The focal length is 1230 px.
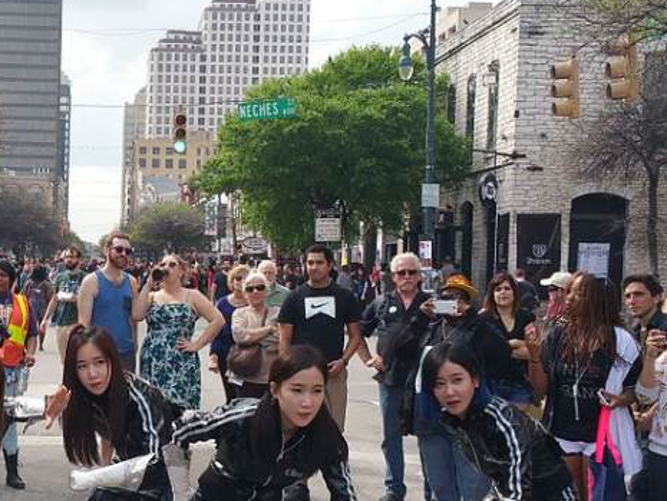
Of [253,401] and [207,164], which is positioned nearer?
[253,401]

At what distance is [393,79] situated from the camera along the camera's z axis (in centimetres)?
5141

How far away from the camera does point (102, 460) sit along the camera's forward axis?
5567 millimetres

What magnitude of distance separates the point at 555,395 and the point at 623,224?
34858mm

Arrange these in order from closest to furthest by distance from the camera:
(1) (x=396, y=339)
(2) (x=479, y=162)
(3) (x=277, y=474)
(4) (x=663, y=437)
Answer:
(3) (x=277, y=474), (4) (x=663, y=437), (1) (x=396, y=339), (2) (x=479, y=162)

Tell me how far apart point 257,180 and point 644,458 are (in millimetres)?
37816

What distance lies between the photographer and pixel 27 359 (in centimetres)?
1059

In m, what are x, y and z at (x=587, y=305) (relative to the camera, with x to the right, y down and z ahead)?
(1.40, 0.31, 7.24)

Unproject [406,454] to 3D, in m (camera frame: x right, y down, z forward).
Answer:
(0.71, 2.02, 12.32)

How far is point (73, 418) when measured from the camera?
535 centimetres

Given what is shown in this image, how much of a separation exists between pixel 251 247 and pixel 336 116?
77.1 ft

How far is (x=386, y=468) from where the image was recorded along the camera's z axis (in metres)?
10.2

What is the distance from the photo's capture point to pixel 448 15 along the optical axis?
81124 mm

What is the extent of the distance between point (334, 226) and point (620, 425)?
98.4 feet

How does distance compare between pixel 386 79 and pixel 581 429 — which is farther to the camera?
pixel 386 79

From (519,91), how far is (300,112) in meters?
7.50

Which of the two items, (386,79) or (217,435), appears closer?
(217,435)

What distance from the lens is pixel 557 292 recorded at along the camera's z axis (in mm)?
8972

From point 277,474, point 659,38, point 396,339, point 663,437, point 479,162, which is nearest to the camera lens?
point 277,474

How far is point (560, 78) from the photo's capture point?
1830 cm

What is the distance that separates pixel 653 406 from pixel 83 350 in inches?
134

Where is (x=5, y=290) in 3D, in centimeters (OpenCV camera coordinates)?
(-294, 36, 1076)

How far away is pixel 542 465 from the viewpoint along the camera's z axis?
16.9 ft
